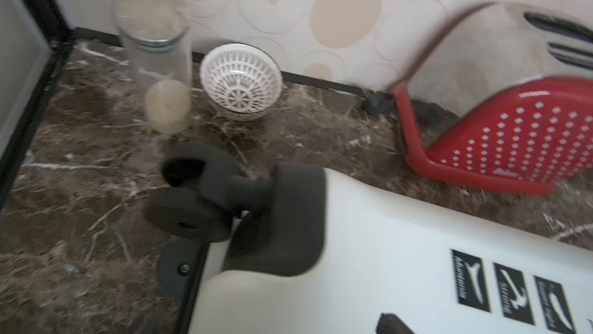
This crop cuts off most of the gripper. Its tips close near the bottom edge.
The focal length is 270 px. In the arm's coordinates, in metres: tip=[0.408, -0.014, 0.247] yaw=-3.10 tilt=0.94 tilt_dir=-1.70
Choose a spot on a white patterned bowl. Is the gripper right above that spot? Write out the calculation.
White patterned bowl: pixel (239, 75)
Going straight down, the gripper lands at: (222, 319)
Error right in the image ≈ 0.004 m
Error up in the image ≈ 0.313 m
Image right, in the arm's axes = (cos(yaw), sin(yaw)) = (cos(-3.10), sin(-3.10)) = (-0.999, -0.042)
Image up, in the arm's axes = (-sin(yaw), cos(yaw)) = (0.042, -0.999)
Move = error right · image right + error up · image up = 0.004 · (-0.999, -0.042) + 0.313 · (0.042, -0.999) = (0.009, -0.313) m
New position = tip + move = (0.408, -0.014) + (0.009, -0.313) = (0.417, -0.327) m
Distance to move = √(0.009² + (-0.313)²) = 0.313 m
Lined up (within 0.02 m)? 0.313 ≥ 0.02, so no
